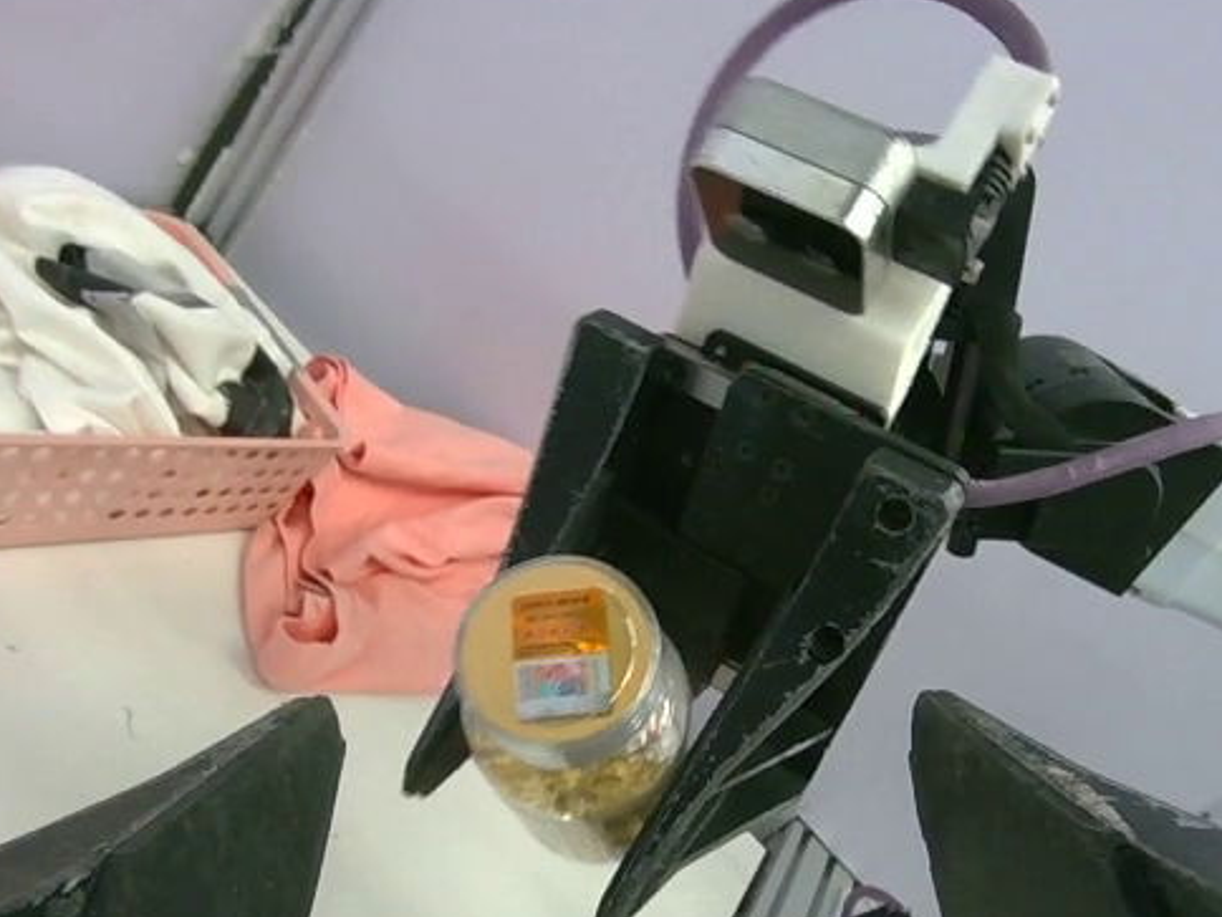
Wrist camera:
How wide must the gripper open to fit around the bottle located at (574, 683)?
=> Just about 0.045 m.
